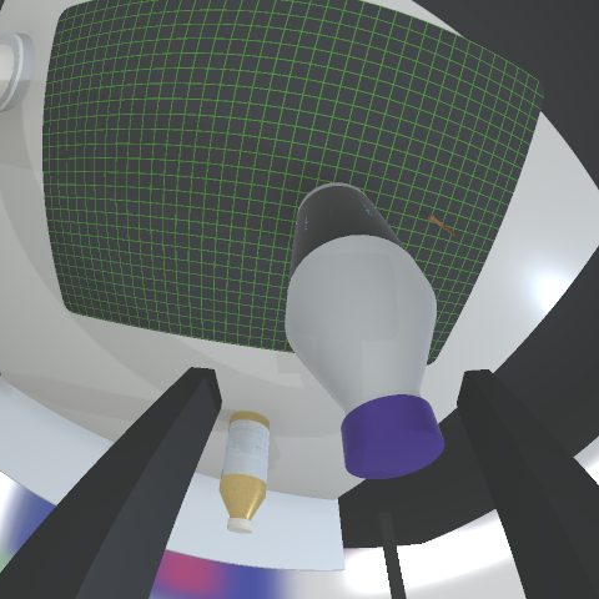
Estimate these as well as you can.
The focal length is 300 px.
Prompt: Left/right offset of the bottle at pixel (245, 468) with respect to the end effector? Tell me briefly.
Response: Best guess: 11.5 cm to the left.

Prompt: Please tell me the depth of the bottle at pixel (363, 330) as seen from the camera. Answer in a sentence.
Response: That's 9.9 cm.

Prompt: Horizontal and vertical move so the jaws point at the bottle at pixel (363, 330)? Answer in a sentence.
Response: It needs 0.8 cm to the right and 0.3 cm up.

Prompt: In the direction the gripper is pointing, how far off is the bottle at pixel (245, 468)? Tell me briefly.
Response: Close to 16.0 cm.

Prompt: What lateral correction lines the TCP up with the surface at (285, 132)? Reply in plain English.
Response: 4.4 cm to the left to line up with the surface at (285, 132).

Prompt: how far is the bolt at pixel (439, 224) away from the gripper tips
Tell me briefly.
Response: 22.9 cm.

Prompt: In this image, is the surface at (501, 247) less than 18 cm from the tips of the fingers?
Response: No

